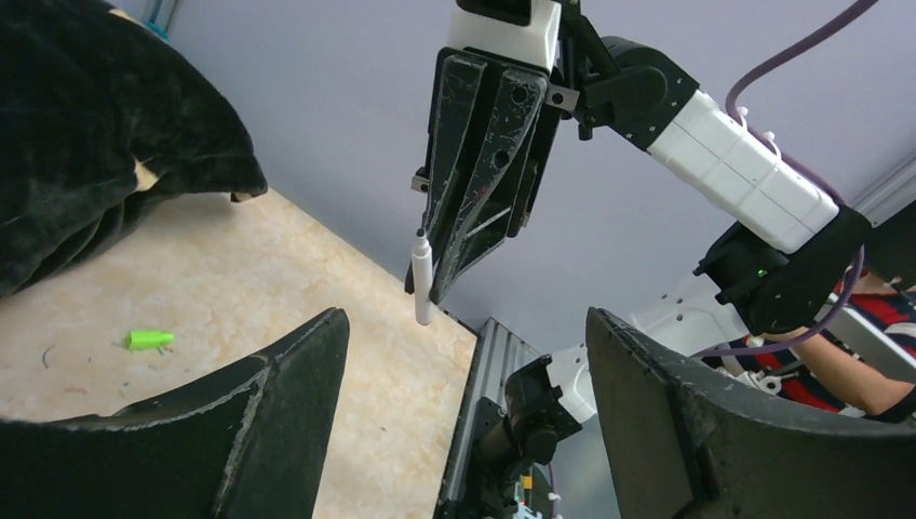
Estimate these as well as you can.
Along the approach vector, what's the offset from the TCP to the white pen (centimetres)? 6.7 centimeters
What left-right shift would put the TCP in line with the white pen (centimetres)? Left by 2.2 centimeters
